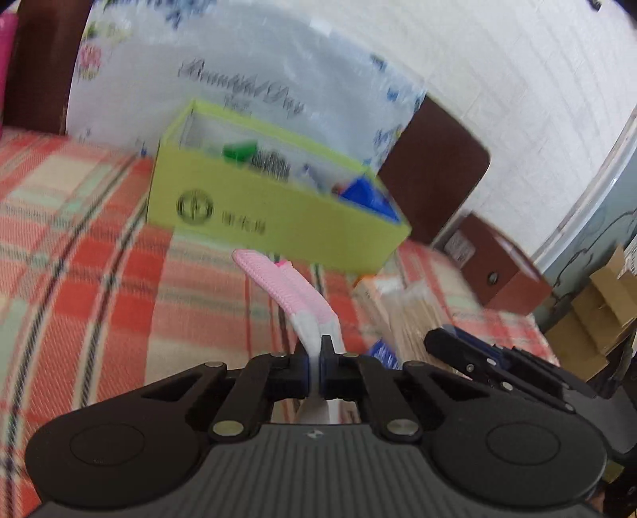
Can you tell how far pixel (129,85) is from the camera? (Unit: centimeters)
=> 26.6 cm
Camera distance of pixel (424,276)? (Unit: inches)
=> 18.3 in
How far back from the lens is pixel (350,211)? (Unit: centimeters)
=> 29.1 cm
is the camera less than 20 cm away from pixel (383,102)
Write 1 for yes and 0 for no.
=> 0
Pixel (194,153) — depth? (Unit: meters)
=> 0.217 m
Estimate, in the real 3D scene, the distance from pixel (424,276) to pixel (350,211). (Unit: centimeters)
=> 23.7 cm
